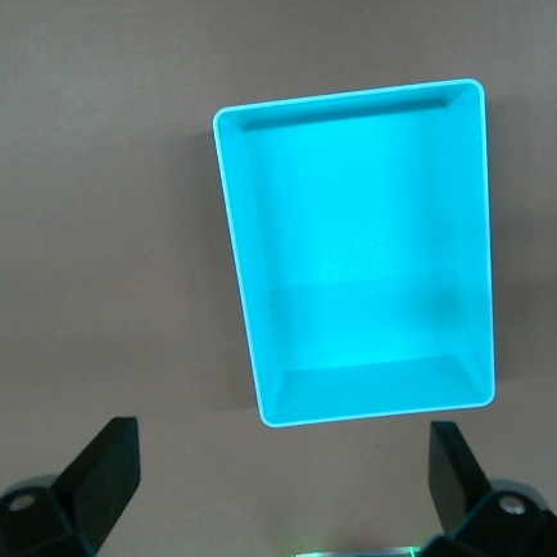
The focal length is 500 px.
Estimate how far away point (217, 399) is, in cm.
60.6
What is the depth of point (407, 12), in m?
0.51
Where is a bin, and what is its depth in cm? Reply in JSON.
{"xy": [351, 98], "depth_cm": 45.6}
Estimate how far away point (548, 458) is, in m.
0.62
